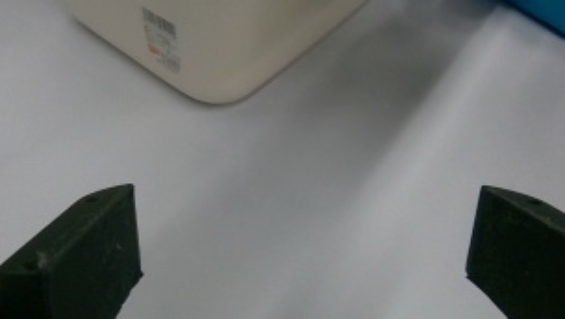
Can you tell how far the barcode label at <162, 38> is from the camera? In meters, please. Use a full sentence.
The barcode label at <162, 38> has a depth from the camera of 0.237 m.
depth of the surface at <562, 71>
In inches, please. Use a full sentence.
In camera coordinates, the surface at <562, 71> has a depth of 13.6 in.
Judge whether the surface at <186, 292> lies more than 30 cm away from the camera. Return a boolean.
False
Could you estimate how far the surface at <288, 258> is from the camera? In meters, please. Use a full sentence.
From where the picture was taken, the surface at <288, 258> is about 0.214 m away.
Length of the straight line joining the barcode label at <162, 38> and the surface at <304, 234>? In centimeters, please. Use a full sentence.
The direct distance between the barcode label at <162, 38> and the surface at <304, 234> works out to 14.1 cm.
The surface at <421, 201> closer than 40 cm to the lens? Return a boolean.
True
